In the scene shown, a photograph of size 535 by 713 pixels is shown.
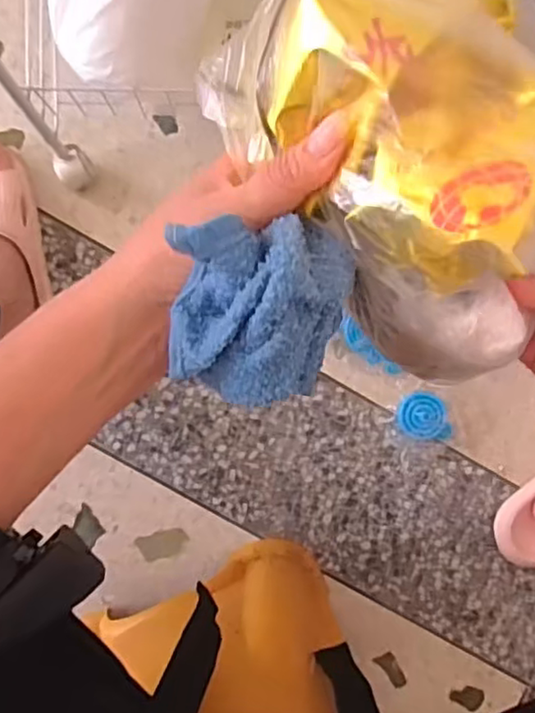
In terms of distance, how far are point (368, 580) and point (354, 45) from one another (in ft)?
2.037

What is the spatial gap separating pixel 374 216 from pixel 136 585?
576 mm

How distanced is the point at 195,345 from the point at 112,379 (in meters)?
0.045

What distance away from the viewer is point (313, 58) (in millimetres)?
254

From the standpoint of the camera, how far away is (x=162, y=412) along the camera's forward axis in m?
0.723

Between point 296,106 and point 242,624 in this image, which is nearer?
point 296,106

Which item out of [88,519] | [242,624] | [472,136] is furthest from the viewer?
[88,519]

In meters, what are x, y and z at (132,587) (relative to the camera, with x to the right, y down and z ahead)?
(-0.144, 0.250, 0.708)

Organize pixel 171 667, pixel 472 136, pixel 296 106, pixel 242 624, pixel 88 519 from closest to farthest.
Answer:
pixel 472 136
pixel 296 106
pixel 171 667
pixel 242 624
pixel 88 519

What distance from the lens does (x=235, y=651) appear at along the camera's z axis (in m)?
0.535

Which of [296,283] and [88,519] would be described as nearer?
[296,283]

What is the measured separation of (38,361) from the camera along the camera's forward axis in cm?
27.0

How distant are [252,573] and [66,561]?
16.43 inches

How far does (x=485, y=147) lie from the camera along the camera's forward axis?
0.781ft

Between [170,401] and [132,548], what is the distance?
16.4cm

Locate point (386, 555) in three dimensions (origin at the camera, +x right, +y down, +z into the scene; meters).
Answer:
(0.137, 0.230, 0.729)

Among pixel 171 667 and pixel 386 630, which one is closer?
pixel 171 667

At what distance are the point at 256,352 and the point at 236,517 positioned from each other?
0.505 metres

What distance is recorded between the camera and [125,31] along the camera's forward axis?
0.546 m

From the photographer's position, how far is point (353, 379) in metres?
0.734

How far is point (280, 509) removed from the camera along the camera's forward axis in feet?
2.373

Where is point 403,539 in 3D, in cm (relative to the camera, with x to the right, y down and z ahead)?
(15.8, 21.2, 73.2)

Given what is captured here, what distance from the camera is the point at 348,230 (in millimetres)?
259
